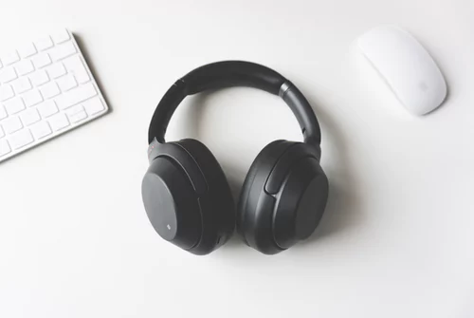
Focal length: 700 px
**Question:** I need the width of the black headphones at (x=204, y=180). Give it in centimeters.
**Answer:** That'd be about 16.7 centimeters.

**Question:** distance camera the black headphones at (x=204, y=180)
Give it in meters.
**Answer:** Its depth is about 0.631 meters.

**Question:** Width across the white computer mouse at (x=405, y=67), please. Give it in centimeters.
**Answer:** Close to 5.1 centimeters.

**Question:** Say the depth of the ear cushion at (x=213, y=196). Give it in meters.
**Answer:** That's 0.633 meters.

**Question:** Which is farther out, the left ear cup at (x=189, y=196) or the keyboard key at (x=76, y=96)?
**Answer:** The keyboard key is further.

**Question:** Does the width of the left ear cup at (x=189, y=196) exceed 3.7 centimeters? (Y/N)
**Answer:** Y

